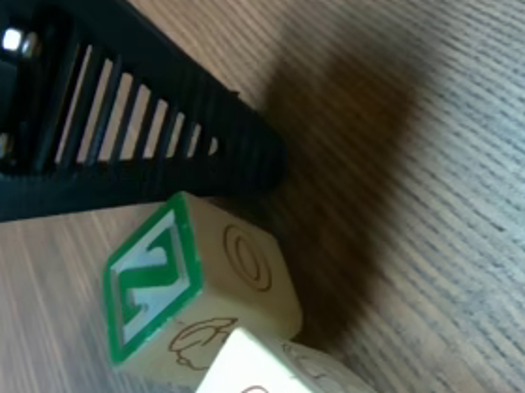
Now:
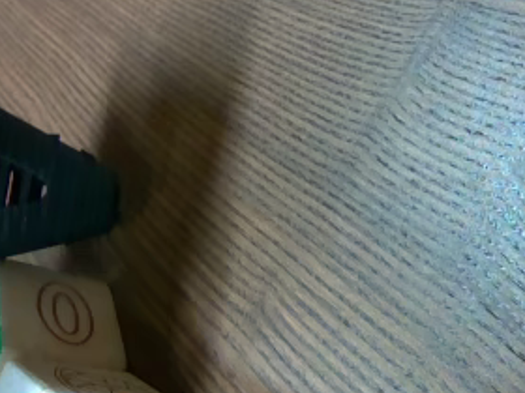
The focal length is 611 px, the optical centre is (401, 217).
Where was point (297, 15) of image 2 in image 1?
out of view
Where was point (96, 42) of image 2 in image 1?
out of view
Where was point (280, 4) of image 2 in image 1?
out of view
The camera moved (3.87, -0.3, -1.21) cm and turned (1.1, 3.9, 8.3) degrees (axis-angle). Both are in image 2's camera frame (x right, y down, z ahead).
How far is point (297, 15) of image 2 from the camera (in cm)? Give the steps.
Match in image 1: out of view, so can't triangulate
Depth ≈ 15.2 cm
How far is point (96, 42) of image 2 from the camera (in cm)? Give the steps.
Match in image 1: out of view, so can't triangulate
Depth ≈ 21.2 cm
